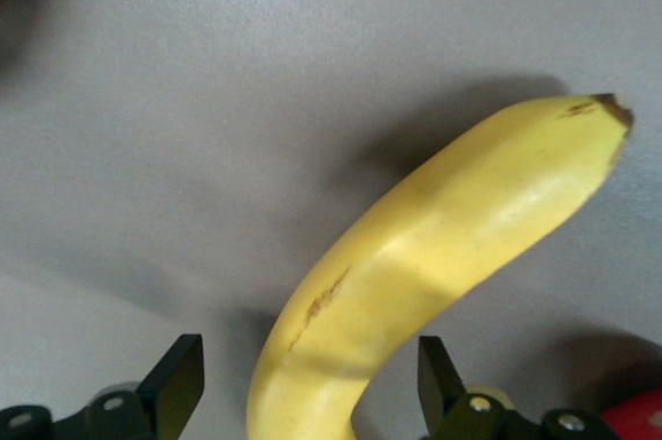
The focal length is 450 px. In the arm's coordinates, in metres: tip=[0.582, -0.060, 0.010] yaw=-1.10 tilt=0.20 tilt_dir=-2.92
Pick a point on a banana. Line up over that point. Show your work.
Banana: pixel (426, 275)
Going straight down, the gripper lands at: (309, 366)
Error right in the image: about 0.037 m
Error up in the image: about 0.050 m
Image right, in the arm's axes = (cos(yaw), sin(yaw)) = (cos(-1.10), sin(-1.10)) = (0.454, -0.891)
Image up, in the arm's axes = (-sin(yaw), cos(yaw)) = (0.891, 0.454)
Move = error right * image right + error up * image up = 0.037 * (0.454, -0.891) + 0.050 * (0.891, 0.454) = (0.061, -0.010) m
New position = tip + move = (0.582, -0.060) + (0.061, -0.010) = (0.643, -0.070) m
Distance to move = sqrt(0.061^2 + (-0.010)^2) = 0.062 m
Already lined up (within 0.02 m)? 0.062 >= 0.02, so no
